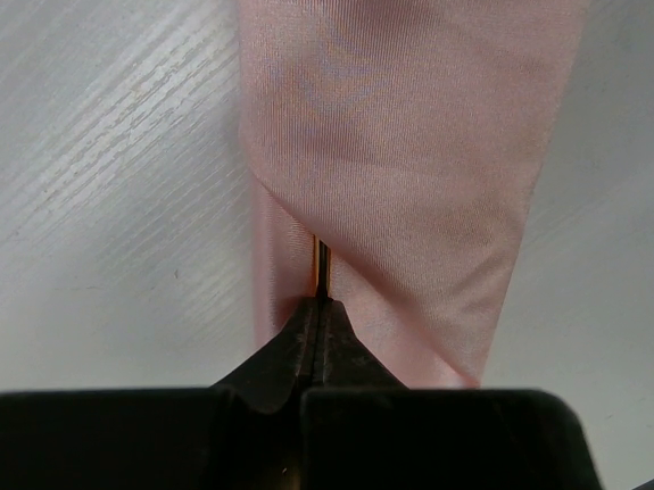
8 centimeters — is the spot at <652, 52> closer than that to the camera? Reply YES or NO.
NO.
Can you tell me which is farther away, the spot at <395, 67> or the spot at <647, 372>?
spot at <647, 372>
Along the viewing direction, how far away is the spot at <133, 182> (cm)? Number only.
13.5
Between the spot at <457, 138> and the spot at <93, 356>, which is further from where the shot was taken?
spot at <93, 356>
please estimate depth for the spot at <606, 367>
Give it in cm. Number only.
19.6
Could you work out the distance between the spot at <606, 367> and the spot at <395, 67> (cm)? Number only.
16.7
